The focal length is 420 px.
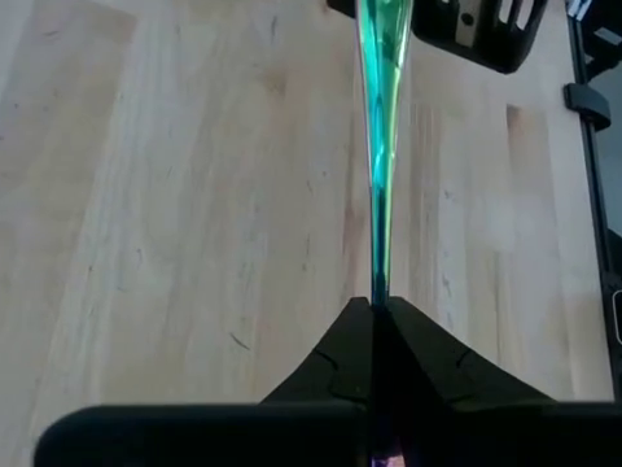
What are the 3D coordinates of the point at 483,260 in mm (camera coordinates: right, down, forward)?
(123, 19, 291)

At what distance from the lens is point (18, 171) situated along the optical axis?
0.205 m

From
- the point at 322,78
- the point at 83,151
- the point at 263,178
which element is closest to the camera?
the point at 83,151

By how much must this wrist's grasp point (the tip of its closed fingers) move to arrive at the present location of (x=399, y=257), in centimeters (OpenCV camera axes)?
(4.1, -0.5, 15.8)

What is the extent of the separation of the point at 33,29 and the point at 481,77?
308 mm

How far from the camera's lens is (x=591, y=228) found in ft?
1.118

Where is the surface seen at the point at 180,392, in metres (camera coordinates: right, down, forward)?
(-0.062, 0.076, 0.204)

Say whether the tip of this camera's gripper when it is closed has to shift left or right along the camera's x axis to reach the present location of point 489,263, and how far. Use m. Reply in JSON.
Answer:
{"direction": "right", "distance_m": 0.111}

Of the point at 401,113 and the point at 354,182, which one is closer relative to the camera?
the point at 354,182

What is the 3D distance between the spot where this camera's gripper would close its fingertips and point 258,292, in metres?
0.130

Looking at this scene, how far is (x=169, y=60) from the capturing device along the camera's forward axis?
24.7 cm

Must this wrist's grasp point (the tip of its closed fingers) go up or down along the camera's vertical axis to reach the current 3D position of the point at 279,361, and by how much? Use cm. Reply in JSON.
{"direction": "down", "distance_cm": 4.8}

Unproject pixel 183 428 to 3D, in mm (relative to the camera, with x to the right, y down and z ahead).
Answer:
(-11, 16, 36)

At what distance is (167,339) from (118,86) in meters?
0.138

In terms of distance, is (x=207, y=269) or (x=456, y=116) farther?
(x=456, y=116)

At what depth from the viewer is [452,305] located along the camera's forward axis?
27.1 cm

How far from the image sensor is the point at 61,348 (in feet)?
0.631

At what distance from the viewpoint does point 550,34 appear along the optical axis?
0.391 meters

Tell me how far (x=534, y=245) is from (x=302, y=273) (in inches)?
7.48

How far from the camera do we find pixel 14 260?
0.195 metres

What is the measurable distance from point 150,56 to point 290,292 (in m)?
0.156

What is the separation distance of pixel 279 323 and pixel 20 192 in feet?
0.458

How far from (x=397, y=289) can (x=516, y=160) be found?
6.36 inches

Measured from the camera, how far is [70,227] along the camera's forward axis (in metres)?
0.206

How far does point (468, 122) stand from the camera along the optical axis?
0.321 meters

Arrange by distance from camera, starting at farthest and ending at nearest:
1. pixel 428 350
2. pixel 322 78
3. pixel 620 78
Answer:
pixel 620 78
pixel 322 78
pixel 428 350

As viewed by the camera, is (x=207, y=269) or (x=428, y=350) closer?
(x=428, y=350)
